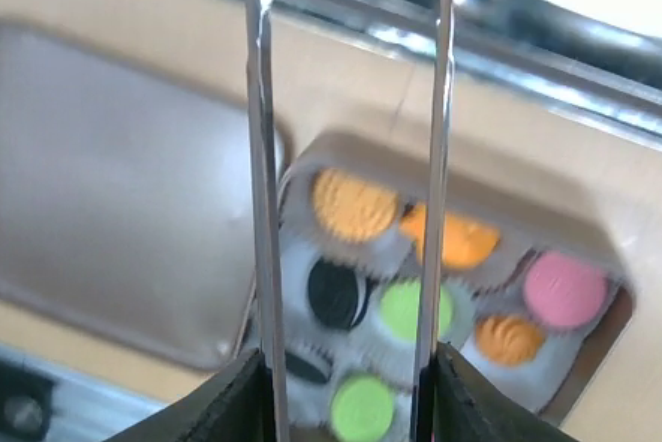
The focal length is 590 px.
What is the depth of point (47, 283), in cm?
40.1
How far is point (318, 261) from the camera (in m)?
0.333
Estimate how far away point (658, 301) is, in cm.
33.6
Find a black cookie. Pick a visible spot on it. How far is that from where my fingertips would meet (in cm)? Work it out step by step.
Where the fingertips would meet: pixel (350, 358), depth ≈ 14.9 cm
Black cookie: pixel (340, 291), depth ≈ 33.2 cm
Ahead = object depth − fingertip depth = 33.2 − 14.9 = 18.3 cm
Right of the fingertips ≈ -1.2 cm
Down from the fingertips ≈ -1.4 cm
Distance = √(ahead² + right² + down²) = √(18.3² + (-1.2)² + (-1.4)²) = 18.4 cm
